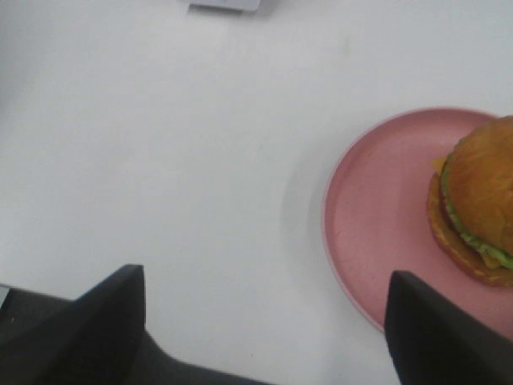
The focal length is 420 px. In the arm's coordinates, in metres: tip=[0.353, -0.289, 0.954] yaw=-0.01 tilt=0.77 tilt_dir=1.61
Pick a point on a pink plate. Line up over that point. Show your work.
Pink plate: at (380, 219)
Spot straight below the gripper: (278, 341)
Error right in the picture ≈ 0.084 m
Error up in the picture ≈ 0.093 m
Picture right, in the arm's axes = (cos(yaw), sin(yaw)) = (cos(-0.01), sin(-0.01)) = (1.000, -0.010)
Picture up, in the arm's axes = (-sin(yaw), cos(yaw)) = (0.010, 1.000)
Move = error right * picture right + error up * picture up = 0.084 * (1.000, -0.010) + 0.093 * (0.010, 1.000) = (0.085, 0.092) m
Target = tip + move = (0.353, -0.289) + (0.085, 0.092) = (0.438, -0.197) m
Distance to move = sqrt(0.085^2 + 0.092^2) = 0.125 m
Lined up to begin with (within 0.02 m)? 0.125 >= 0.02, so no
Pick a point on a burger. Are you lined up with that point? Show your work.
Burger: at (494, 203)
Spot straight below the gripper: (278, 341)
Error right in the picture ≈ 0.131 m
Error up in the picture ≈ 0.072 m
Picture right, in the arm's axes = (cos(yaw), sin(yaw)) = (cos(-0.01), sin(-0.01)) = (1.000, -0.010)
Picture up, in the arm's axes = (-sin(yaw), cos(yaw)) = (0.010, 1.000)
Move = error right * picture right + error up * picture up = 0.131 * (1.000, -0.010) + 0.072 * (0.010, 1.000) = (0.132, 0.071) m
Target = tip + move = (0.353, -0.289) + (0.132, 0.071) = (0.485, -0.218) m
Distance to move = sqrt(0.132^2 + 0.071^2) = 0.150 m
Lined up (within 0.02 m)? 0.150 >= 0.02, so no
